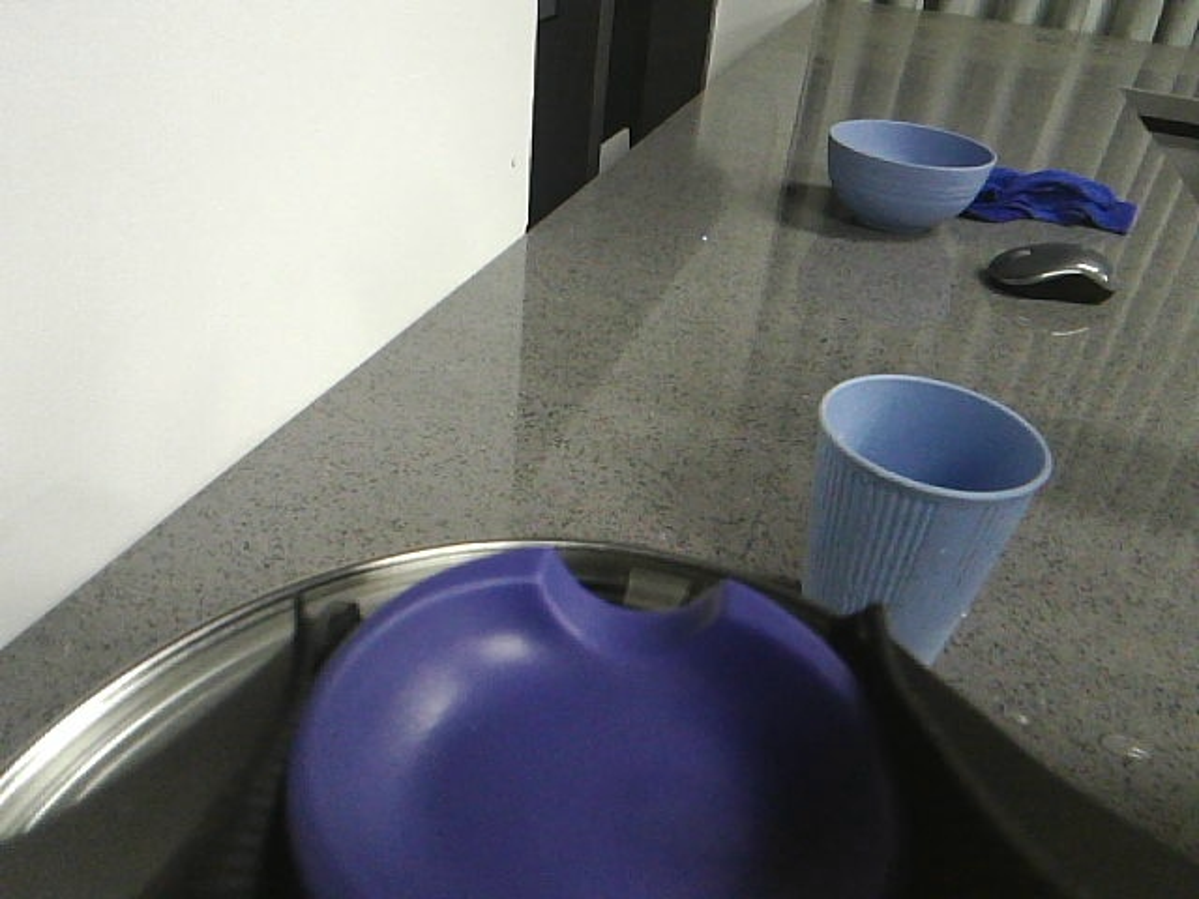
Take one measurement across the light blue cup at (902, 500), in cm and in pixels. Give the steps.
True size ≈ 7.3 cm
Opposite edges: (817, 454), (999, 553)
Size in pixels = √((999 − 817)² + (553 − 454)²) = 207 px
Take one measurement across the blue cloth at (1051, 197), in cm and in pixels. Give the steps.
True size ≈ 5.0 cm
Opposite edges: (1049, 219), (1054, 170)
Size in pixels = √((1054 − 1049)² + (219 − 170)²) = 49 px
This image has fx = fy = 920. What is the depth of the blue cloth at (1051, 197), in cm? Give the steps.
Distance from the camera = focal length × true size ÷ size in pixels = 920 × 5.0 ÷ 49 = 93.9 cm
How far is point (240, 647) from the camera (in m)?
0.172
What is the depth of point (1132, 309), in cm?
72.4
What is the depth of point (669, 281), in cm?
68.7
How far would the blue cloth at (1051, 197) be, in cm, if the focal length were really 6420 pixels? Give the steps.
Distance from the camera = focal length × true size ÷ size in pixels = 6420 × 5.0 ÷ 49 = 655.1 cm
